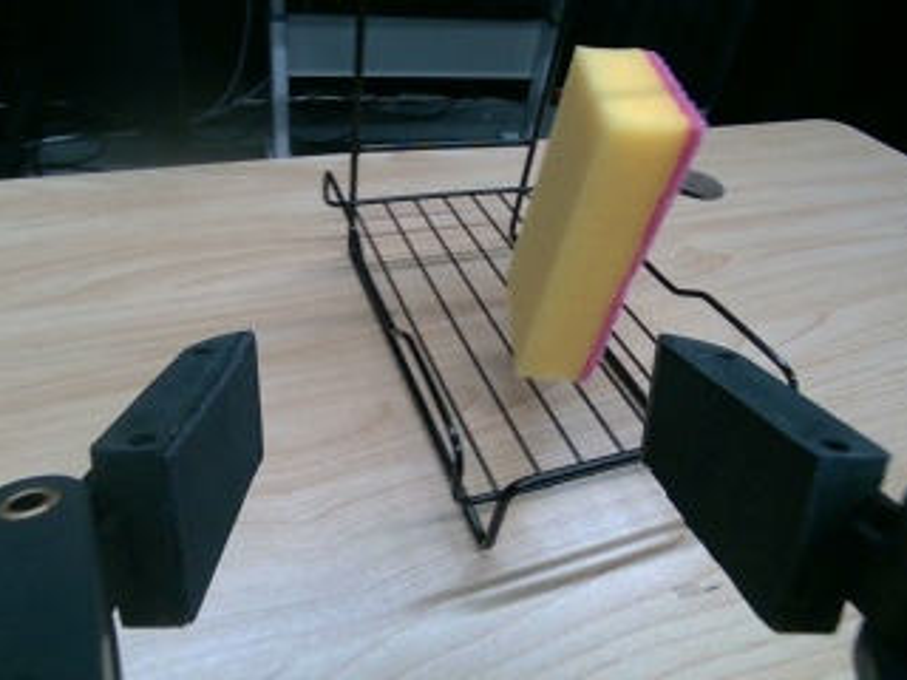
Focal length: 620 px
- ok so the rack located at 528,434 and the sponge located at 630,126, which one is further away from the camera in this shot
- The more distant is the rack.
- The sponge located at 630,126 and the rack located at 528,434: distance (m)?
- Straight line: 0.141 meters.
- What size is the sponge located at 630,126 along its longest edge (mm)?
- About 122 millimeters, I think.
